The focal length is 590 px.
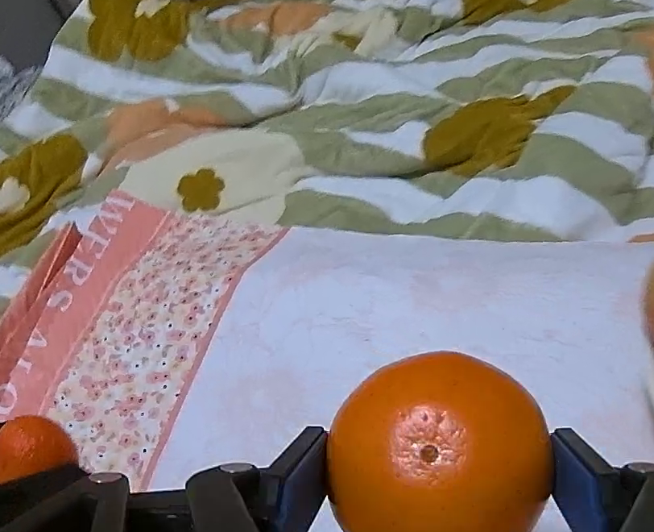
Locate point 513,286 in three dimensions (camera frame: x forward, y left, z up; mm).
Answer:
(338, -108, -12)

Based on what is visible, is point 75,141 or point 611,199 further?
point 75,141

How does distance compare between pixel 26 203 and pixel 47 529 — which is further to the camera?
pixel 26 203

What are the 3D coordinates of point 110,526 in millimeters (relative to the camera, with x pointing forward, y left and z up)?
(77, 33, -36)

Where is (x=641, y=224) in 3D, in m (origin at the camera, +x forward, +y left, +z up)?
(0.577, -0.331, 0.048)

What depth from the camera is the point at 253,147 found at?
80.5cm

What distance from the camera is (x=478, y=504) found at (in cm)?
11.0

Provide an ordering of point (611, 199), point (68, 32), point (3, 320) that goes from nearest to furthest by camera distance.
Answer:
point (3, 320), point (611, 199), point (68, 32)

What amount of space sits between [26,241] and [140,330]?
646 millimetres

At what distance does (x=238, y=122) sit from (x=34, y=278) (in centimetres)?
56.0

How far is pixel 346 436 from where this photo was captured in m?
0.127

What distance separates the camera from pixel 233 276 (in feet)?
1.357

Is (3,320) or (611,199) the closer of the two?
(3,320)

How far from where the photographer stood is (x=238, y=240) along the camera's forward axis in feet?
1.525

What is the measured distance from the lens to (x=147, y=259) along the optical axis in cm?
46.4

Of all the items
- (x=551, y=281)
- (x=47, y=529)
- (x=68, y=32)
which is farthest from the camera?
(x=68, y=32)

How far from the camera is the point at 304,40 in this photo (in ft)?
3.148

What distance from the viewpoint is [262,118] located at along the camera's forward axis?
0.946m

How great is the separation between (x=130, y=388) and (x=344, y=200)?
0.421 metres

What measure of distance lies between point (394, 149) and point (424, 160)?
46 mm

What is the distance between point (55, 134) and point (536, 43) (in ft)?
2.745

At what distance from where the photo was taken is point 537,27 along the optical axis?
3.013ft

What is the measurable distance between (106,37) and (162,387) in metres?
0.941
